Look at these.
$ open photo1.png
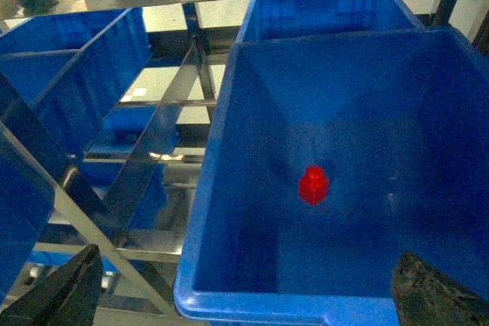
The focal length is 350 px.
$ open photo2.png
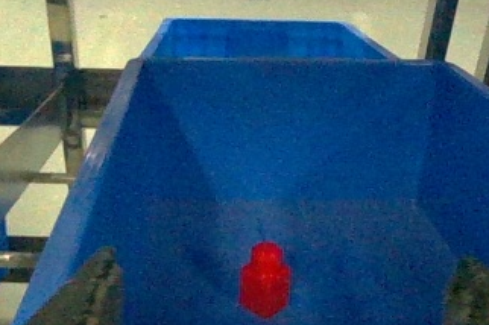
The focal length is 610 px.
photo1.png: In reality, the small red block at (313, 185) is 5.1 centimeters wide.
